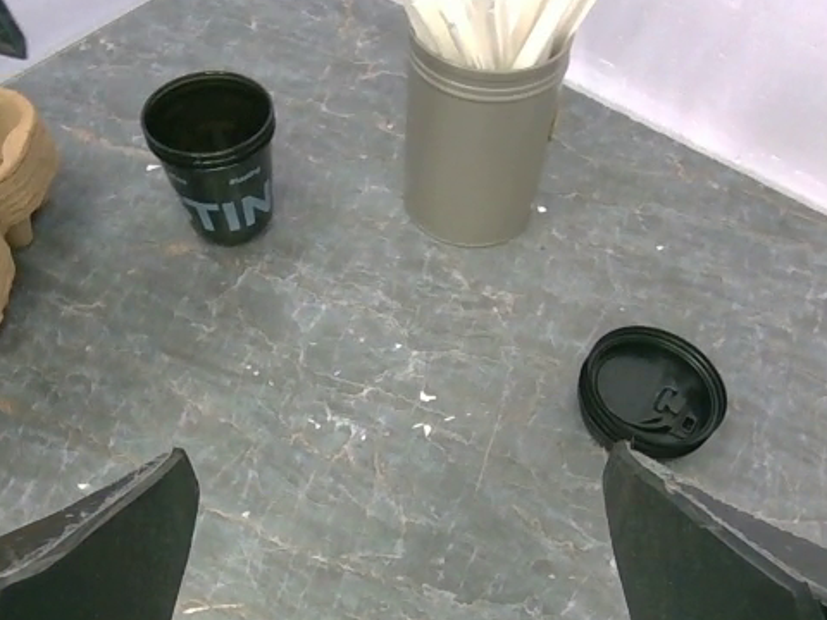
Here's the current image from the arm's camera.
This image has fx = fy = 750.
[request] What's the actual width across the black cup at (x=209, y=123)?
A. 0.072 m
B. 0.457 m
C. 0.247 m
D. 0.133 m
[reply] A
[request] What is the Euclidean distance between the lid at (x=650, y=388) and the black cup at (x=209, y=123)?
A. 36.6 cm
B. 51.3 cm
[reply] A
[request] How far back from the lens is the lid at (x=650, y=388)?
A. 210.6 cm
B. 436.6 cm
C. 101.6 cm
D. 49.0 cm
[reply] D
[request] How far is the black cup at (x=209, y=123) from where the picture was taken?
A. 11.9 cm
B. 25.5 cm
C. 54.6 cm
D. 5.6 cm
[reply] C
